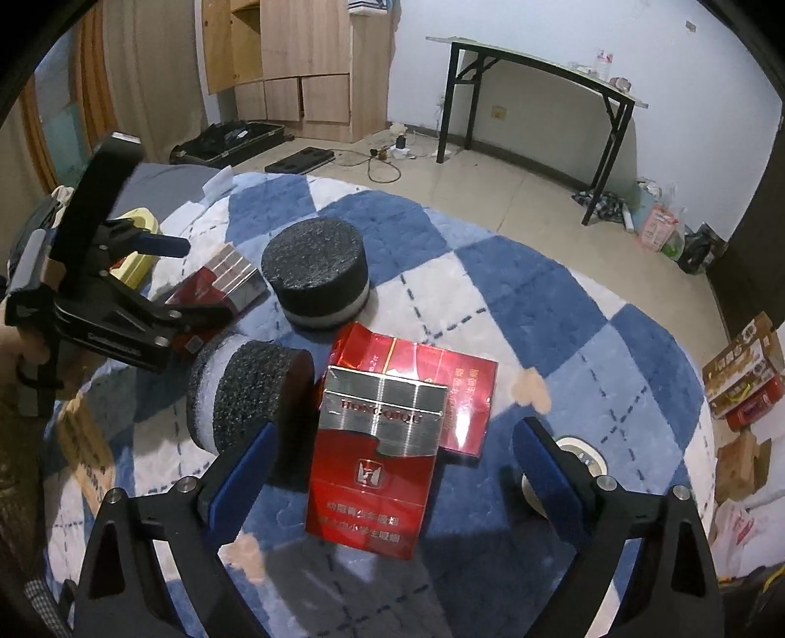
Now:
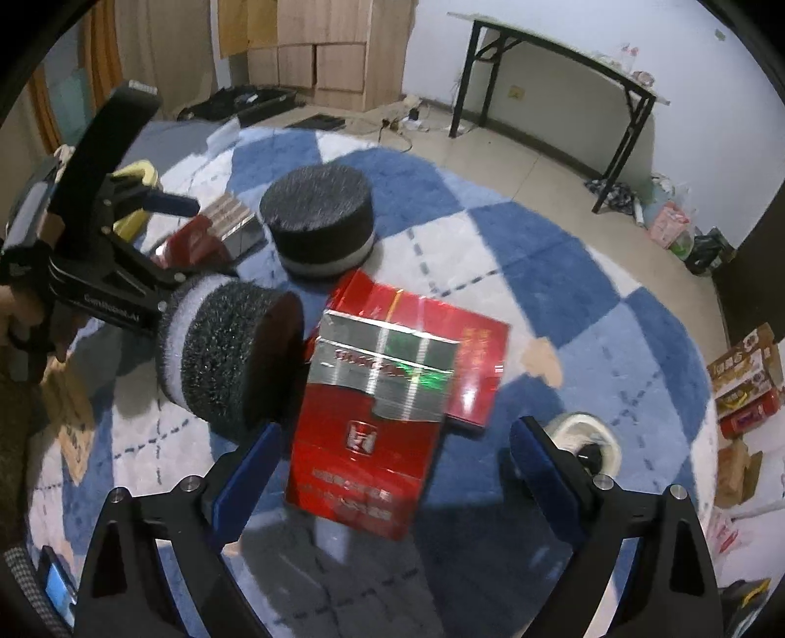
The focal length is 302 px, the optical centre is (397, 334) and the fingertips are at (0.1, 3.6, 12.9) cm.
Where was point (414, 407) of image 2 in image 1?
[412, 445]
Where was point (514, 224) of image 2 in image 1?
[500, 260]
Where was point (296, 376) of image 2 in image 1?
[309, 424]
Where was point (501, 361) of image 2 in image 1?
[489, 397]
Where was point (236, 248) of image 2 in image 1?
[241, 300]
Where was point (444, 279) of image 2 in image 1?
[436, 322]
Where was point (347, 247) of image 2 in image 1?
[344, 299]
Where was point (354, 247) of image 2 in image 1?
[351, 298]
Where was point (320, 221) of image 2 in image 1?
[319, 279]
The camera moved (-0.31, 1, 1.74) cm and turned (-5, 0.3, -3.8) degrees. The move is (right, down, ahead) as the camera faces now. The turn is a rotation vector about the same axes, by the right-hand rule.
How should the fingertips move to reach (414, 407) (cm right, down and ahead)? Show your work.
In image 1: (412, 445)
Lens distortion: too large to triangulate
Depth by eye ≈ 11.0 cm
Right of the camera = (x − centre x) × depth ÷ focal length = (414 − 397) × 11.0 ÷ 302 = 0.6 cm
Down from the camera = (y − centre y) × depth ÷ focal length = (407 − 334) × 11.0 ÷ 302 = 2.7 cm
Offset = (right, down, depth) − fingertips = (0.6, 2.7, 11.0) − (0.1, 3.6, 12.9) = (0.5, -0.9, -1.9) cm
Between the fingers? maybe
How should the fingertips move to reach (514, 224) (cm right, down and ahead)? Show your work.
In image 1: (500, 260)
Lens distortion: too large to triangulate
Depth by eye ≈ 22.1 cm
Right of the camera ≈ 9.5 cm
Down from the camera ≈ -8.9 cm
Offset = (right, down, depth) − fingertips = (9.5, -8.9, 22.1) − (0.1, 3.6, 12.9) = (9.4, -12.5, 9.2) cm
Between the fingers? no
